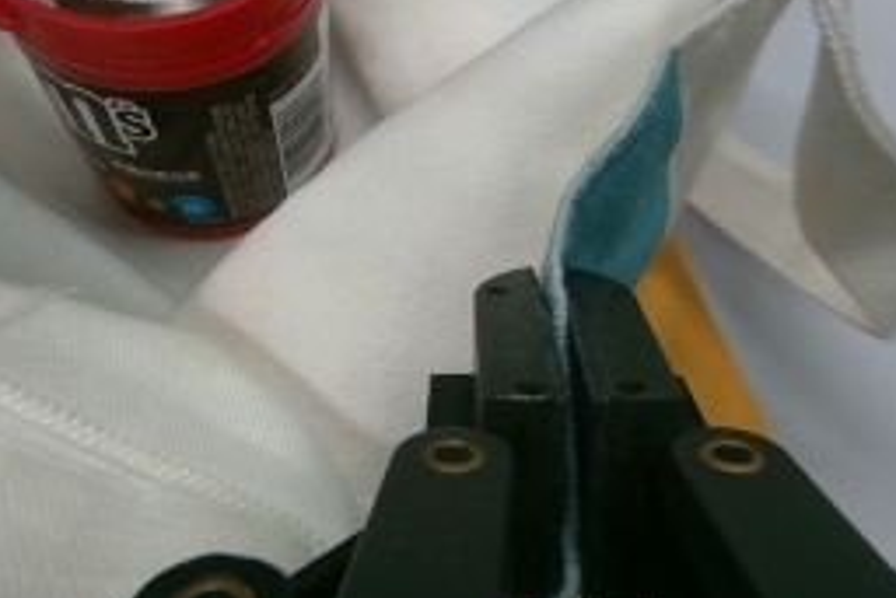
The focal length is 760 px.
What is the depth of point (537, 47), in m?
0.145
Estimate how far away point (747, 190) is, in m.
0.201
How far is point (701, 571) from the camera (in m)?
0.063
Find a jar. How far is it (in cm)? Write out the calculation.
Location: (152, 29)
Endpoints: (22, 50), (323, 50)
Apparent span = 323 - 22 = 301 px
Real span ≈ 5.6 cm
Depth = focal length · real span / apparent span = 760 · 5.6 / 301 = 14.1 cm
